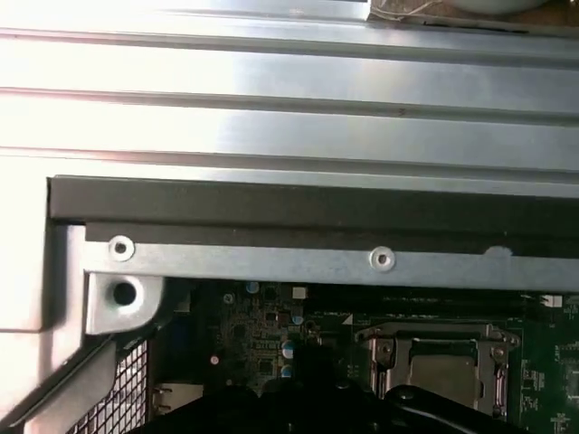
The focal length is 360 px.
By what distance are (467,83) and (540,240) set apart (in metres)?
0.21

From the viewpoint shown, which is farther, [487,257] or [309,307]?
[309,307]

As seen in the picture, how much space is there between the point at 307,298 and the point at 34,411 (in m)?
0.15

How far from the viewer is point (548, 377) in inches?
8.71

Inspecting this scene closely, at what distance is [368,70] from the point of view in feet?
0.80

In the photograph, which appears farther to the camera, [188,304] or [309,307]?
[309,307]

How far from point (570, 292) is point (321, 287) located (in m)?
0.15

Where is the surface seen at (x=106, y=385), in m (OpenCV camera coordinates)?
(-0.042, 0.039, 0.083)

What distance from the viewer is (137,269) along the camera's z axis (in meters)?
0.07

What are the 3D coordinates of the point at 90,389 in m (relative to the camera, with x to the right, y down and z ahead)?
(-0.046, 0.039, 0.083)

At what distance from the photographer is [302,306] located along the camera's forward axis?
0.21 m

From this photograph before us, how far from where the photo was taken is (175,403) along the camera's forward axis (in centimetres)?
18.6

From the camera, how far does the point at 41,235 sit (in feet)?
0.22

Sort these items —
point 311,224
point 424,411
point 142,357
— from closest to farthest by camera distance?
point 311,224 → point 424,411 → point 142,357

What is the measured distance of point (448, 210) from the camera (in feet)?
0.23

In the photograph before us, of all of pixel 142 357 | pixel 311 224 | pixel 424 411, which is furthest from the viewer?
pixel 142 357

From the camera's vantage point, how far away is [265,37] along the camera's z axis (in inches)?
9.52

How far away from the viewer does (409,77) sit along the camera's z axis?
0.805ft

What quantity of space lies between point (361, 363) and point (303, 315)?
0.05 metres

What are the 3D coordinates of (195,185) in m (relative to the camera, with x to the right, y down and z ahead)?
(-0.018, -0.007, 0.069)

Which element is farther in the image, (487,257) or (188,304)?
(188,304)

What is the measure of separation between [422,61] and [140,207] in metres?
0.24

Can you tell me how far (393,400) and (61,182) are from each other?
0.337 ft
